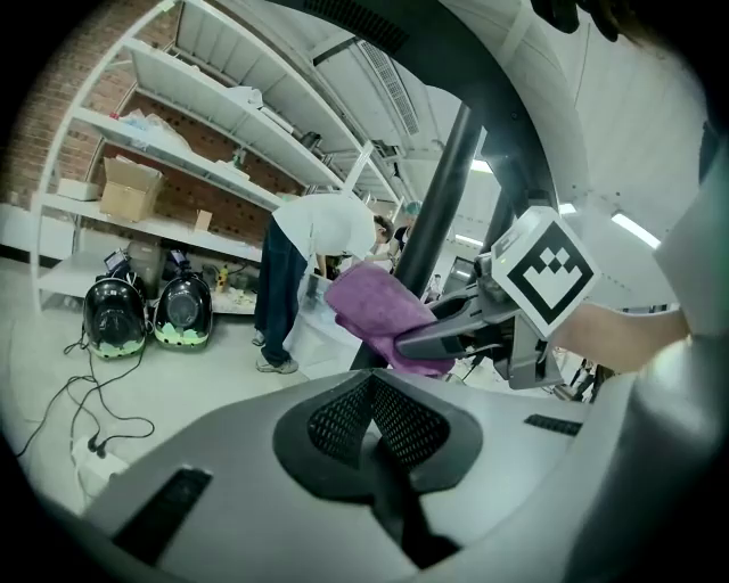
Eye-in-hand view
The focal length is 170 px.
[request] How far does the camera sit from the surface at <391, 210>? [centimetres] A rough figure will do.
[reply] 239
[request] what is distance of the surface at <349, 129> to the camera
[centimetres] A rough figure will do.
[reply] 184
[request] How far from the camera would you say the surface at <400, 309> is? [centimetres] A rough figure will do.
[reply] 18
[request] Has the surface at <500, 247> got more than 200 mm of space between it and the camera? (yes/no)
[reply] No
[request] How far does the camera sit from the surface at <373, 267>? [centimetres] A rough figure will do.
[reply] 18
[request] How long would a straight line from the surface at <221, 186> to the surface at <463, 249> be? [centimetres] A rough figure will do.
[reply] 575
